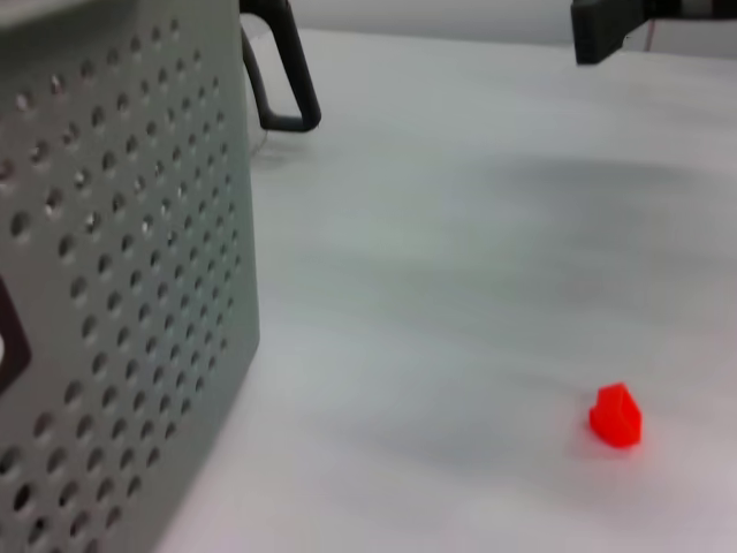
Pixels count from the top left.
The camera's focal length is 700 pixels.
Operator: Find the true width of the red block.
Robot: 1.8 cm
